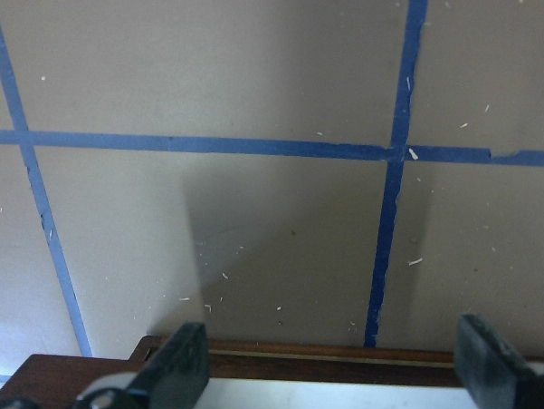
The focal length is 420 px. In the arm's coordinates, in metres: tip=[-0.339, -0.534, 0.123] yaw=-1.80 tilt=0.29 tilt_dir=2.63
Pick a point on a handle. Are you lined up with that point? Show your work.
Handle: at (318, 403)
Spot straight below the gripper: (334, 185)
Offset right in the image: about -0.003 m
Offset up in the image: about -0.023 m
Image right, in the arm's axes = (cos(yaw), sin(yaw)) = (cos(-1.80), sin(-1.80)) = (-0.227, -0.974)
Image up, in the arm's axes = (-sin(yaw), cos(yaw)) = (0.974, -0.227)
Move = offset right * image right + offset up * image up = -0.003 * (-0.227, -0.974) + (-0.023) * (0.974, -0.227) = (-0.022, 0.008) m
Goal = tip + move = (-0.339, -0.534) + (-0.022, 0.008) = (-0.361, -0.526) m
Length of the move = sqrt((-0.022)^2 + 0.008^2) = 0.023 m
Lined up (within 0.02 m)? 0.023 >= 0.02, so no
